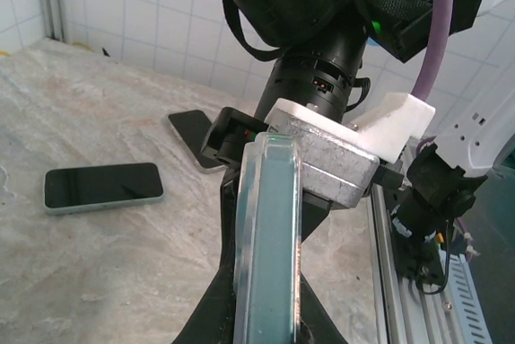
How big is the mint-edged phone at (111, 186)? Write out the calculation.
Real span ≈ 14.7 cm
Opposite edges: (44, 193), (161, 182)
Span in the image = √((161 − 44)² + (193 − 182)²) = 118 px
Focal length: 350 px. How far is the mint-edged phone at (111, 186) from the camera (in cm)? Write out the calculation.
Distance from the camera = focal length × real span / span in the image = 350 × 14.7 / 118 = 43.6 cm
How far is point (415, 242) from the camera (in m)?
0.524
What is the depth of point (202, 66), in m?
0.798
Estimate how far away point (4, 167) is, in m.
0.466
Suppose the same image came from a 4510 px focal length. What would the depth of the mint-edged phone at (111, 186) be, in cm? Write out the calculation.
Distance from the camera = focal length × real span / span in the image = 4510 × 14.7 / 118 = 561.8 cm
